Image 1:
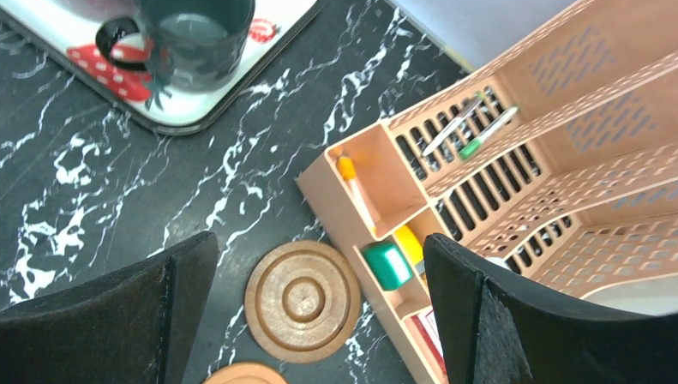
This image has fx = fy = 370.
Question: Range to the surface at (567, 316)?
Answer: Approx. 6.2 centimetres.

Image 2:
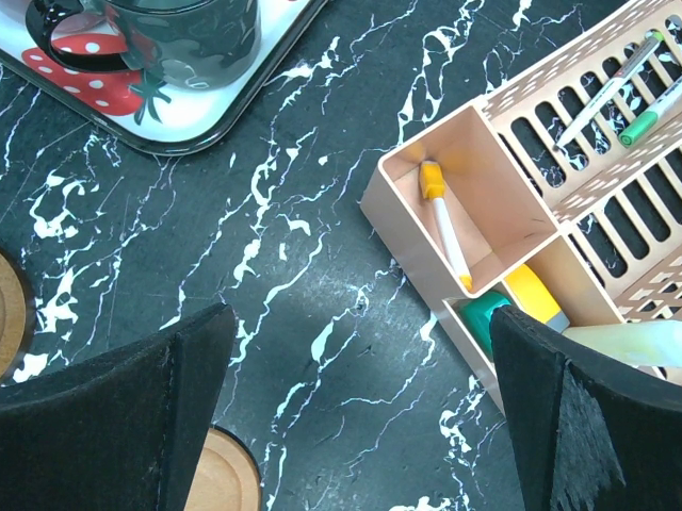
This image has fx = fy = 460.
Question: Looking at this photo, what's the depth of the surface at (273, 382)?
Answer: Approx. 29.7 centimetres.

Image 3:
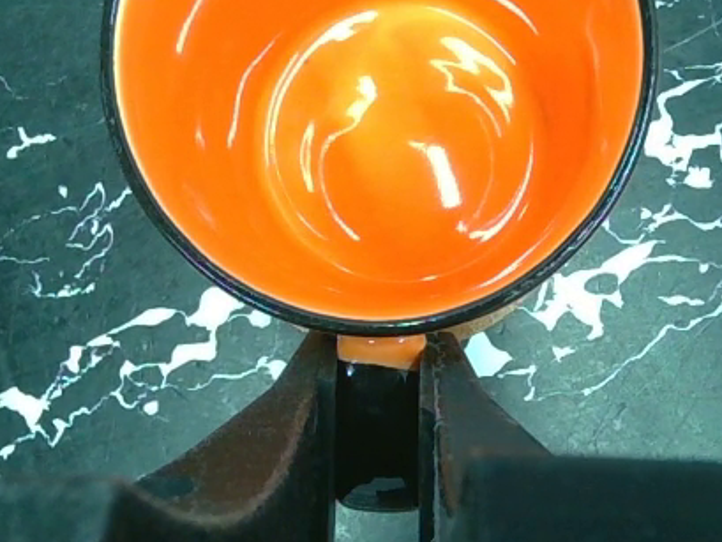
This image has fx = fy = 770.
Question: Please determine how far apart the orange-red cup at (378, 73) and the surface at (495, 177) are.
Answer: Approx. 3.0 centimetres.

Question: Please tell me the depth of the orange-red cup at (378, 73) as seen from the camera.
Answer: Approx. 14.8 centimetres.

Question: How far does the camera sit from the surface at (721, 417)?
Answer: Approx. 20.7 centimetres.

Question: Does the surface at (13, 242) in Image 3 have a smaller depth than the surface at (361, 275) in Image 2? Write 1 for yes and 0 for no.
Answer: 1

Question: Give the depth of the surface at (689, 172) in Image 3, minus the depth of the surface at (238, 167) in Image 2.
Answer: -9.9 centimetres.

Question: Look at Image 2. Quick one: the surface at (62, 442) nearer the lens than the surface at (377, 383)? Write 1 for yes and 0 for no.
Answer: 1

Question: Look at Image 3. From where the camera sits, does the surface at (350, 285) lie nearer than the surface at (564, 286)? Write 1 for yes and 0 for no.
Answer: 1

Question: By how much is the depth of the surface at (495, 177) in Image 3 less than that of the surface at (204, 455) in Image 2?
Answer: 13.7 centimetres.

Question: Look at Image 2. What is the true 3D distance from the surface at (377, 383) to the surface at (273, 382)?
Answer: Approx. 6.7 centimetres.

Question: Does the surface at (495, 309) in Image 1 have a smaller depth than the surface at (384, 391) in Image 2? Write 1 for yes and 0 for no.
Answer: 1

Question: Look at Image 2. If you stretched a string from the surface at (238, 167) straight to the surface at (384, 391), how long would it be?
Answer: Approx. 17.6 centimetres.

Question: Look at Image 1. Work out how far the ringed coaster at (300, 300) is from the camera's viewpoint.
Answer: Approx. 34.1 centimetres.

